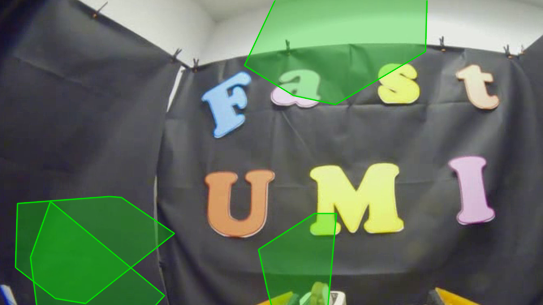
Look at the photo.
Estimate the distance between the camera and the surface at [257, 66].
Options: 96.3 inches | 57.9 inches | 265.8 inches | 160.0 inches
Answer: 57.9 inches
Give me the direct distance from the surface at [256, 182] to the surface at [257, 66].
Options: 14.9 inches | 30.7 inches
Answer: 30.7 inches
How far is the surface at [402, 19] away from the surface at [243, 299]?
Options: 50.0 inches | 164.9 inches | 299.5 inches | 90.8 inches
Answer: 90.8 inches
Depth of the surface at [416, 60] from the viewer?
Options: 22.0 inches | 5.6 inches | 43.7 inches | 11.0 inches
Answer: 43.7 inches
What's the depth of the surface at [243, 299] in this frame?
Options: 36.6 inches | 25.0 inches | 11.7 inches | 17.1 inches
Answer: 36.6 inches
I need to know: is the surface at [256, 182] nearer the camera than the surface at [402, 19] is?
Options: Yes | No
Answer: Yes
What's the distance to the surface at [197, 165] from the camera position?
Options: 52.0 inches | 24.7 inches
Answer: 52.0 inches
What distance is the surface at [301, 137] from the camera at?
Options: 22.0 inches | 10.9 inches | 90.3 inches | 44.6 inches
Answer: 44.6 inches
